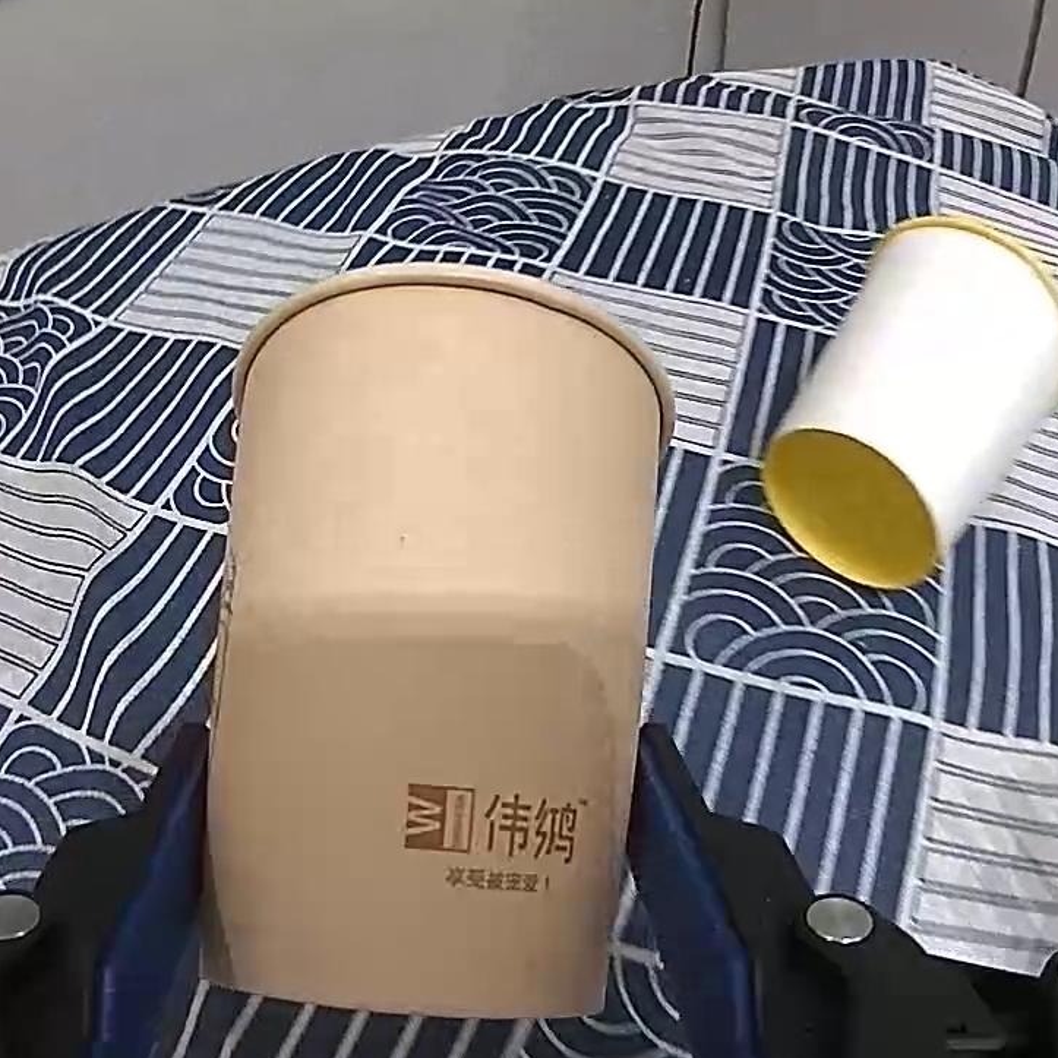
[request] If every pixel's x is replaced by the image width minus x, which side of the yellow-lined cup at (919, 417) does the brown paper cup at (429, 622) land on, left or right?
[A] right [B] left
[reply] [A]
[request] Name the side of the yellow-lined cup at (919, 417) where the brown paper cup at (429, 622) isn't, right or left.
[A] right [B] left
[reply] [A]
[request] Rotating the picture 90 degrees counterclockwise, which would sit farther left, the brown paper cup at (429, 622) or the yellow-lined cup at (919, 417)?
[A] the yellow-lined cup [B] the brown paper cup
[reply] [A]
